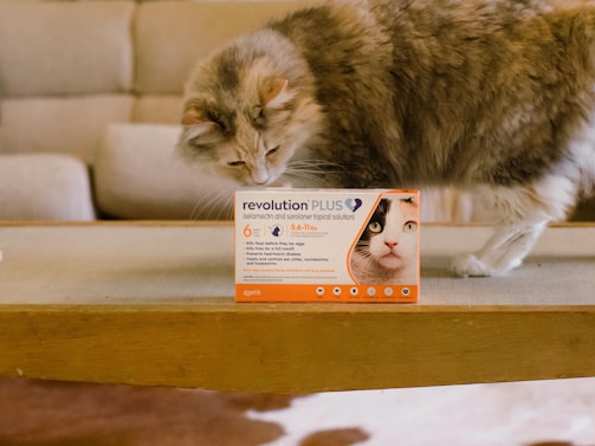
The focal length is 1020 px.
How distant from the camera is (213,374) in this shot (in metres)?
0.98

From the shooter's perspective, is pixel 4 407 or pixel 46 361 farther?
pixel 4 407

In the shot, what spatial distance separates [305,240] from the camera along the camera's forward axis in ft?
3.38

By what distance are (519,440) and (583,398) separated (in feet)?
0.82

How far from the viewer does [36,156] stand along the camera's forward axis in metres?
2.40

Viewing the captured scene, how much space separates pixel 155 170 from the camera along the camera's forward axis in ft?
7.48

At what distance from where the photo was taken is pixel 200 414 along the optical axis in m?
1.76

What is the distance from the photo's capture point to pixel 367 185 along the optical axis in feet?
3.91

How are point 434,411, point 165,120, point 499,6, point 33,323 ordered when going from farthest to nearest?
point 165,120 > point 434,411 > point 499,6 > point 33,323

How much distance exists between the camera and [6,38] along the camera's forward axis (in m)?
2.85

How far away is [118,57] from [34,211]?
758 millimetres

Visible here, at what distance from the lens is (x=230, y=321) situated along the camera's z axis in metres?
0.97

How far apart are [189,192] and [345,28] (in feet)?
3.74

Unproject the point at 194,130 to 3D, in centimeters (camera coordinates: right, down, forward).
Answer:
(-12, -11, 117)

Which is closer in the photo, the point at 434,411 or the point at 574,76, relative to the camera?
the point at 574,76

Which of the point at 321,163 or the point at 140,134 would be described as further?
the point at 140,134

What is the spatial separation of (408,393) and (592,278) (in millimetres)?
742

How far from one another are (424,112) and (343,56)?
4.6 inches

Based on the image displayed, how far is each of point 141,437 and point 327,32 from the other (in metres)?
0.78

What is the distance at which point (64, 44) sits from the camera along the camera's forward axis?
2.85 meters

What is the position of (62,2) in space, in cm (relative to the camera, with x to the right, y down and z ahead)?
(-69, -64, 298)

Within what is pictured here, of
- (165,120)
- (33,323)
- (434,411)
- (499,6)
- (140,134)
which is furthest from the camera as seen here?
(165,120)

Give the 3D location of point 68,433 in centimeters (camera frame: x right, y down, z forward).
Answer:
(-37, 34, 169)
